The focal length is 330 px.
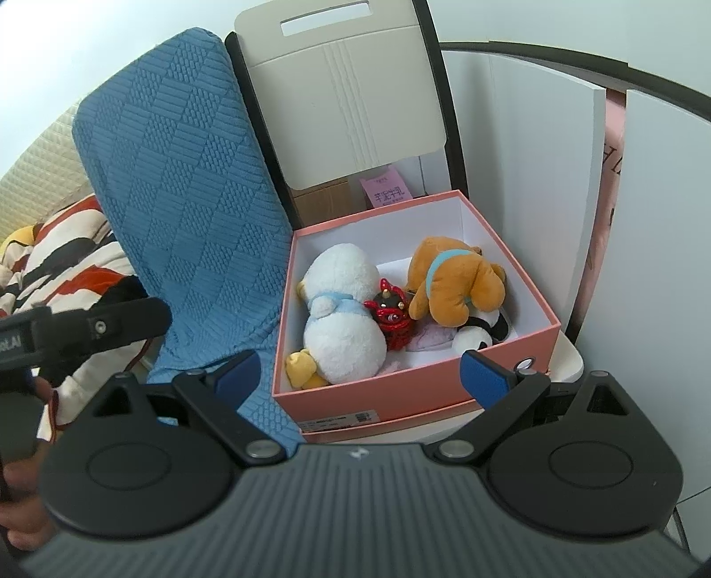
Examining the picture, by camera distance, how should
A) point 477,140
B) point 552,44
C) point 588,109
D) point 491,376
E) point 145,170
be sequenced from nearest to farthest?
point 491,376
point 588,109
point 552,44
point 145,170
point 477,140

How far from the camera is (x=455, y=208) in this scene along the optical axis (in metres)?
0.545

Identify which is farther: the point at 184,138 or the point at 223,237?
the point at 223,237

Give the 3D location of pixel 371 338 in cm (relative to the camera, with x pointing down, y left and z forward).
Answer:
(6.9, -1.4, 38.7)

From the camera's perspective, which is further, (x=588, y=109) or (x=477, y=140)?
(x=477, y=140)

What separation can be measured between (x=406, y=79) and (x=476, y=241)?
0.971ft

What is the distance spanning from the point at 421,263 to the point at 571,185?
23.6cm

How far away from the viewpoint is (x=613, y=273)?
33.9 cm

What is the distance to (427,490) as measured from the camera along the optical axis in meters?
0.046

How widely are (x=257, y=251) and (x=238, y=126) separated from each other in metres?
0.221

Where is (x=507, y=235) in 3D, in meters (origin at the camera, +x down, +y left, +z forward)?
(-0.098, -0.318, 0.644)

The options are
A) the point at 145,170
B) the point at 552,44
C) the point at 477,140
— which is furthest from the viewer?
the point at 477,140

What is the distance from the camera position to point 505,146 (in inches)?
21.10

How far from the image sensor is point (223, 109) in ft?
1.352

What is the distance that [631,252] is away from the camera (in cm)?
29.4

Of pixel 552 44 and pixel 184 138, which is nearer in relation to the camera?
pixel 552 44

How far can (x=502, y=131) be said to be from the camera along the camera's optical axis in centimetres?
52.9

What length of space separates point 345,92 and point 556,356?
1.662 feet

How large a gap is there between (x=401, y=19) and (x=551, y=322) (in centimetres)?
49.8

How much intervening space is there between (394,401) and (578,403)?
0.906 ft

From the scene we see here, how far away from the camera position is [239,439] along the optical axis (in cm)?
5.9

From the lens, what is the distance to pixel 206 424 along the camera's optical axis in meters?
0.064

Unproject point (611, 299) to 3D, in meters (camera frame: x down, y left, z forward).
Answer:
(0.025, -0.349, 0.352)
